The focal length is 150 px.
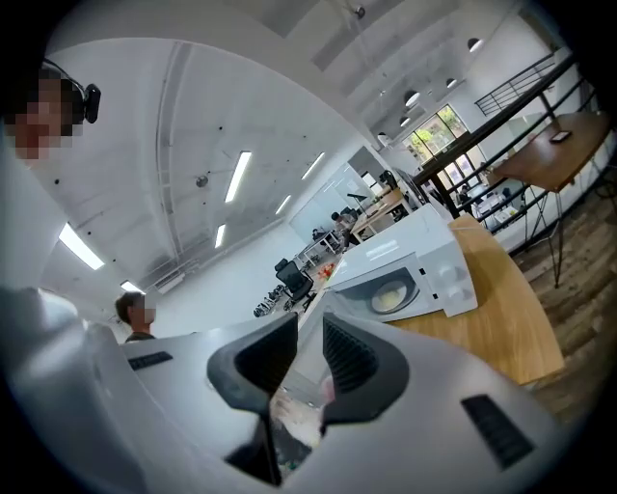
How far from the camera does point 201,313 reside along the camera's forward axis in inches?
148.98

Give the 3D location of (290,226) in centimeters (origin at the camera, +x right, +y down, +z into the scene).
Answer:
(-80.6, -82.1, 625.7)

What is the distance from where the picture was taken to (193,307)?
12.223 feet

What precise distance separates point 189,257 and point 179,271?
56.5cm

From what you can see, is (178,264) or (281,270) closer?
(281,270)

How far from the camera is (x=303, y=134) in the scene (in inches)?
138.28

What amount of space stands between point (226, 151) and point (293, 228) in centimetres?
408.7

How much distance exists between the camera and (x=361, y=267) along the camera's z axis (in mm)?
468

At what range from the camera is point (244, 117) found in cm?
204.5

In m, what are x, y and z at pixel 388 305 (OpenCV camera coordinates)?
(0.298, 0.225, 0.482)

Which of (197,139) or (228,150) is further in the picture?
(228,150)

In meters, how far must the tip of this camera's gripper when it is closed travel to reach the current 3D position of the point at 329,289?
0.450

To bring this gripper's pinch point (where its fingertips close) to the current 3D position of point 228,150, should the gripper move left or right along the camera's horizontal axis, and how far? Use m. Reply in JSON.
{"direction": "left", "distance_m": 1.675}

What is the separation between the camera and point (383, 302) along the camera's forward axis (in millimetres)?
517

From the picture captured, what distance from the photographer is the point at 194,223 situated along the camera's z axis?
3.464 meters

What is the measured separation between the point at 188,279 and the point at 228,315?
1.835m

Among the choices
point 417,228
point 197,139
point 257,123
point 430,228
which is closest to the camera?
point 430,228

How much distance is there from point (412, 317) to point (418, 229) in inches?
12.22

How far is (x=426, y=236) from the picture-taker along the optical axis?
312mm

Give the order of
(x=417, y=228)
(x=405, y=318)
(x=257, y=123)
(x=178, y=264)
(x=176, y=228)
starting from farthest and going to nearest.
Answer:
(x=178, y=264), (x=176, y=228), (x=257, y=123), (x=405, y=318), (x=417, y=228)

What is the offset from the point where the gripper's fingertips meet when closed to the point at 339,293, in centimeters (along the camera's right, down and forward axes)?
(12.8, 14.0, 44.9)

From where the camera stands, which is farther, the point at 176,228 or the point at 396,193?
the point at 176,228

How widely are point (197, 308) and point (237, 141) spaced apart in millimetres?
4854

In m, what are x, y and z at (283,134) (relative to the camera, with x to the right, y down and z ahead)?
(-0.632, -2.764, 3.107)

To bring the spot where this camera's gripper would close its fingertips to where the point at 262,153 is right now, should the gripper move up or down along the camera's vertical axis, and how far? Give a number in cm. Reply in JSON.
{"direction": "up", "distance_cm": 236.3}

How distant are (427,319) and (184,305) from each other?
18.584 ft

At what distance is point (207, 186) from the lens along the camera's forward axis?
287.9 centimetres
